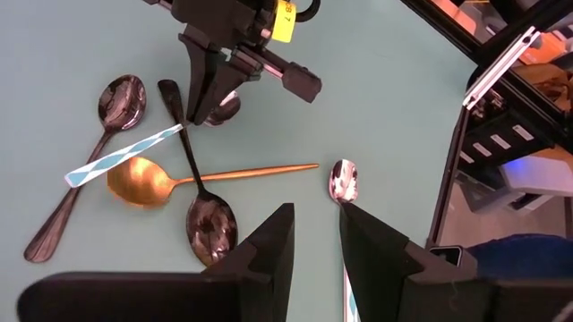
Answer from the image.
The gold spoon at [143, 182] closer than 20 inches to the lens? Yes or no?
yes

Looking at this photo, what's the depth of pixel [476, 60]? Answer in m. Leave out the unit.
0.554

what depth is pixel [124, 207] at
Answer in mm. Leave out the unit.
246

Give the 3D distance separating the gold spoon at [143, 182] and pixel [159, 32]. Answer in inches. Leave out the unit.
7.3

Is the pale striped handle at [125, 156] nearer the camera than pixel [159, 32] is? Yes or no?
yes

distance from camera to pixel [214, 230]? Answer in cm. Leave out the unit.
25.6

